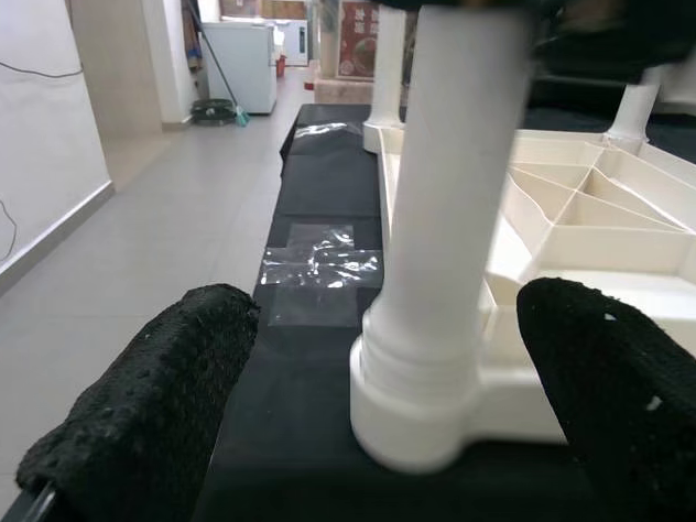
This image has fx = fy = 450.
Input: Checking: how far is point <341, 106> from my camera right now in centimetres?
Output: 91.2
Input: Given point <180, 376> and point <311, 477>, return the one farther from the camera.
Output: point <311, 477>
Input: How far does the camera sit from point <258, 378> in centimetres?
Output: 25.1
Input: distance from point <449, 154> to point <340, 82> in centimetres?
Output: 115.2
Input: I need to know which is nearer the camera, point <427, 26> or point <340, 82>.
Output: point <427, 26>
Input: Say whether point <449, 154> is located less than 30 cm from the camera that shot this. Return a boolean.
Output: true
